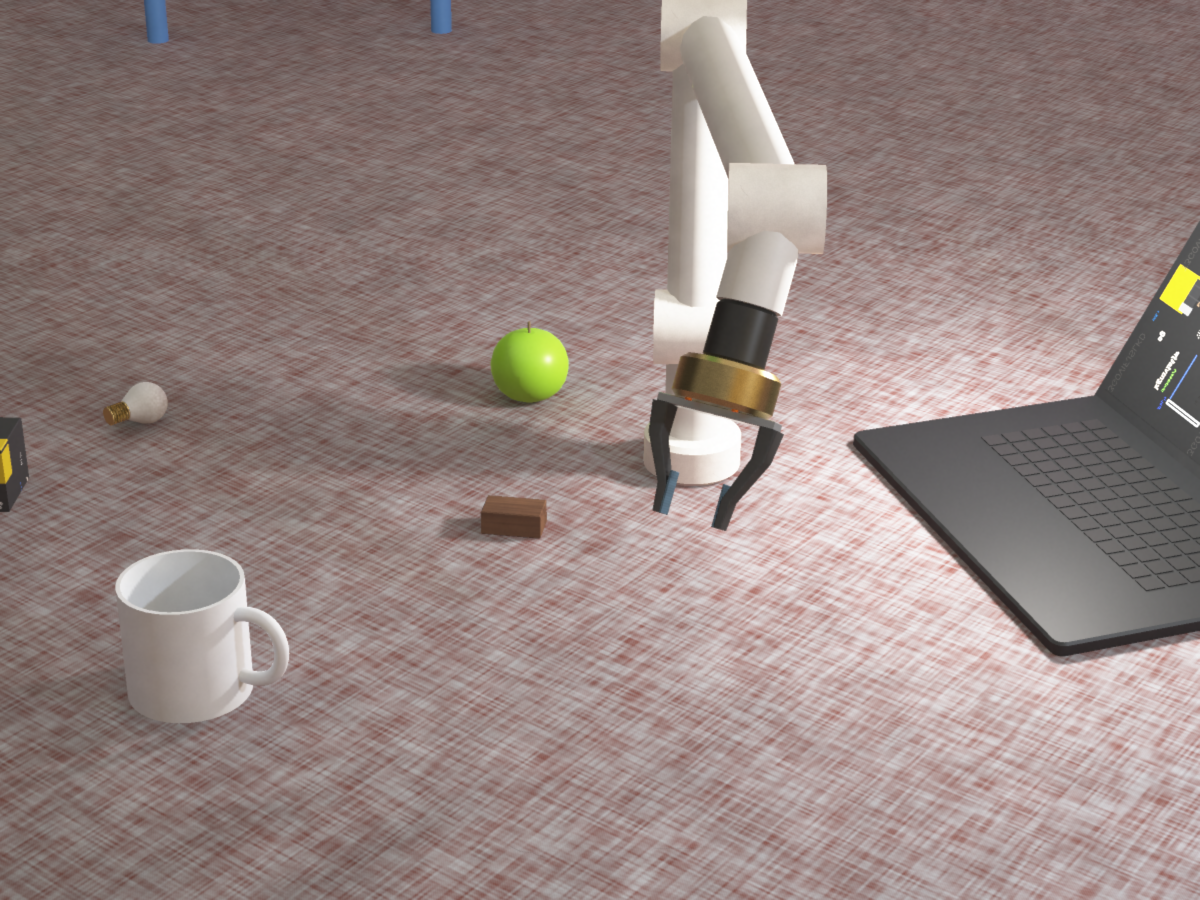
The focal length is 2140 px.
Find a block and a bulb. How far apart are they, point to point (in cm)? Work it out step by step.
Block: pixel (513, 516), depth ≈ 166.9 cm
Bulb: pixel (138, 405), depth ≈ 182.7 cm
Offset across the image ≈ 33.9 cm
Depth offset = 182.7 - 166.9 = 15.8 cm
Distance = √(offset across the image² + depth offset²) = √(33.9² + 15.8²) = 37.4 cm
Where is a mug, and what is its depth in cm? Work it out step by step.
Pixel: (193, 644)
Edges: (194, 549), (213, 717)
Size in the image = √((213 - 194)² + (717 - 549)²) = 169 px
True size ≈ 11.9 cm
Distance from the camera = focal length × true size / size in the image = 2140 × 11.9 / 169 = 150.7 cm
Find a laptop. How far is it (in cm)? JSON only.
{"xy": [1077, 488], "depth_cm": 172.5}
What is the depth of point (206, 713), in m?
1.450
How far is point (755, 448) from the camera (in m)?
1.441
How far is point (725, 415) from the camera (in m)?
1.451
